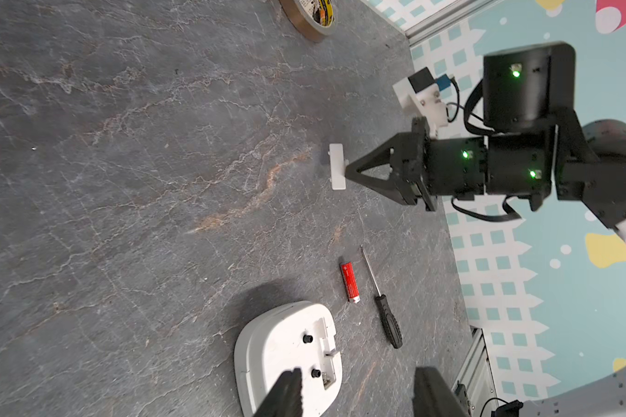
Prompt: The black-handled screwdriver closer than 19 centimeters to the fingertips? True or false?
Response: False.

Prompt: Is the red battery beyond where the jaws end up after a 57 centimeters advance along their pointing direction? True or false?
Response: False.

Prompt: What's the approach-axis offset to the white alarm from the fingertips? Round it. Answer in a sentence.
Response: Ignoring sideways offset, the white alarm is ahead of the fingertips along the tool axis by 11 centimeters.

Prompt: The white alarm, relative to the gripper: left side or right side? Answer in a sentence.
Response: Horizontally, the white alarm is offset from the gripper to the left.

